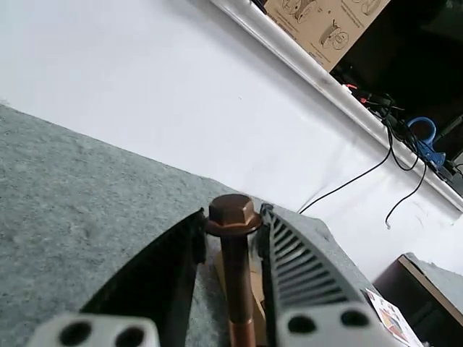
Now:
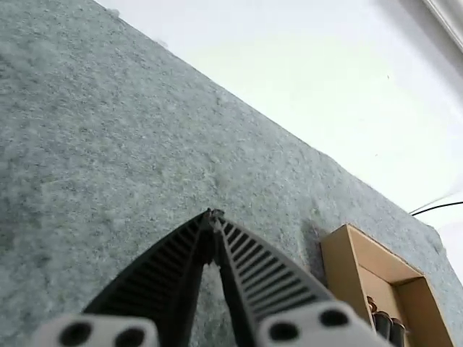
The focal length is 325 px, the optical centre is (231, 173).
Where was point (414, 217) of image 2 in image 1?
[301, 214]
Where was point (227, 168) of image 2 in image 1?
[99, 215]
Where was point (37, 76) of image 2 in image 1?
out of view
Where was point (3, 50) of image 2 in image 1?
out of view
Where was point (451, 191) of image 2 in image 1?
[323, 184]
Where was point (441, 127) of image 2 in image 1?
[297, 133]
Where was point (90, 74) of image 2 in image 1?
out of view
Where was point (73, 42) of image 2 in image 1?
out of view
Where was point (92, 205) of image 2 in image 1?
out of view
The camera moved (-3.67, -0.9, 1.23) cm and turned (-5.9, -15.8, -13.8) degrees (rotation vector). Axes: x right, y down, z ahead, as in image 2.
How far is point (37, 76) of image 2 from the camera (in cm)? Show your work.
Same point in image 1: out of view, so can't triangulate
Depth by eye ≈ 25.4 cm
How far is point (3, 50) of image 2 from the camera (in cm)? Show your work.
Same point in image 1: out of view, so can't triangulate
Depth by eye ≈ 24.6 cm
